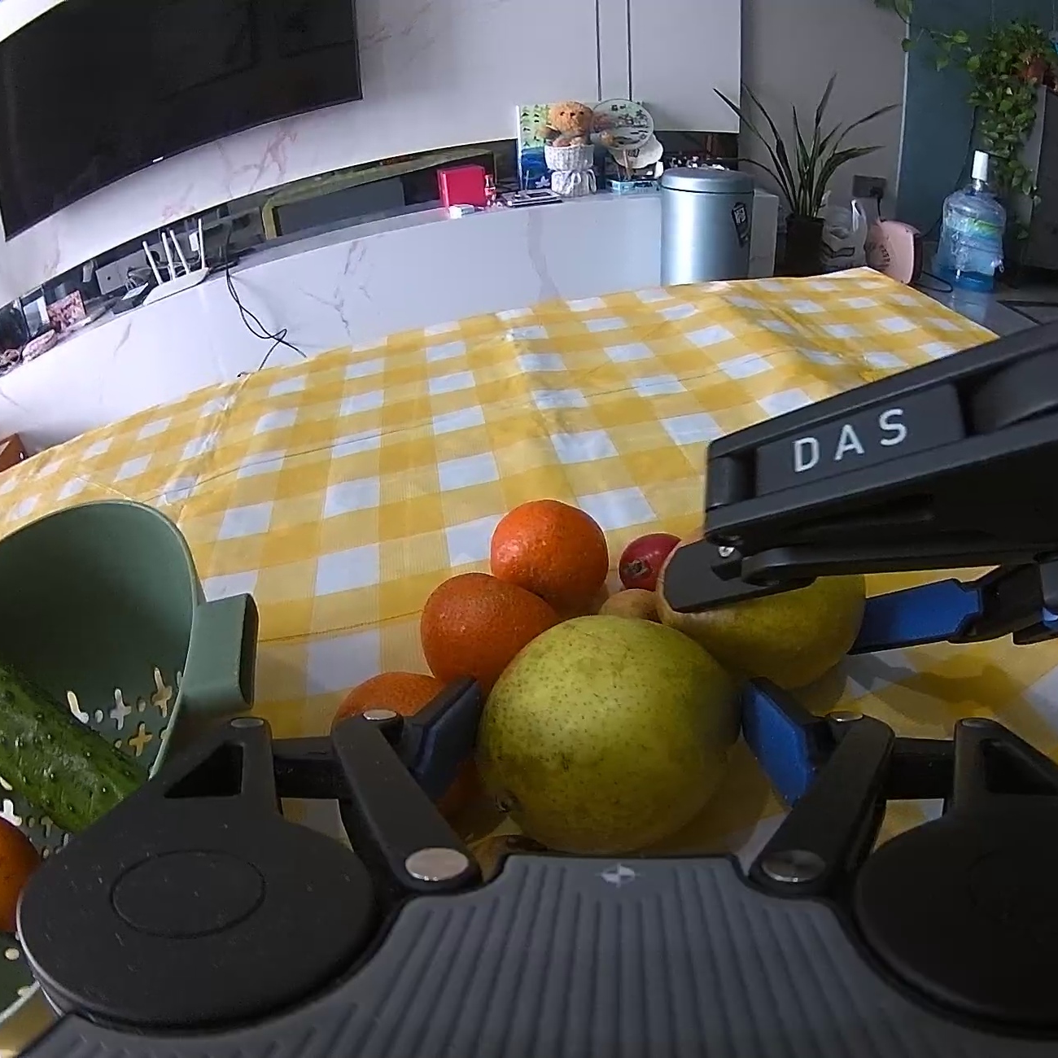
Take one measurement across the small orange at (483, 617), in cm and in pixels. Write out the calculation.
Real size ~ 3.7 cm
Opposite edges: (431, 669), (516, 586)
Size in pixels = sqrt((516 - 431)**2 + (669 - 586)**2) = 119 px
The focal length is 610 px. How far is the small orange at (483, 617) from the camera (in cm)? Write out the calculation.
Depth = focal length * real size / size in pixels = 610 * 3.7 / 119 = 19.0 cm
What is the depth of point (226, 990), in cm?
3.4
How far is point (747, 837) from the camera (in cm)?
16.0
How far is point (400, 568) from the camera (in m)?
0.252
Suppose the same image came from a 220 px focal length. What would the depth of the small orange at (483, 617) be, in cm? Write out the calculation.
Depth = focal length * real size / size in pixels = 220 * 3.7 / 119 = 6.8 cm
